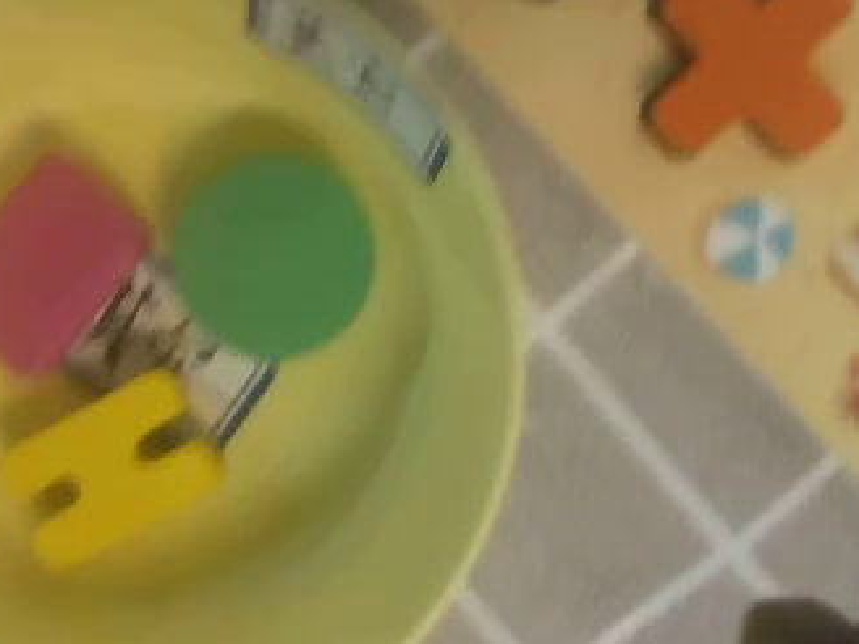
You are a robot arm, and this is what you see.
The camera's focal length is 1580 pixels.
Question: If a cursor that belongs on the green disc sat on the pink square instead, which way would it be off, right or left?
A: right
B: left
Answer: B

Question: For an arm entering from the left edge of the camera's view, which of the pink square or the green disc is first in line?
A: the green disc
B: the pink square
Answer: B

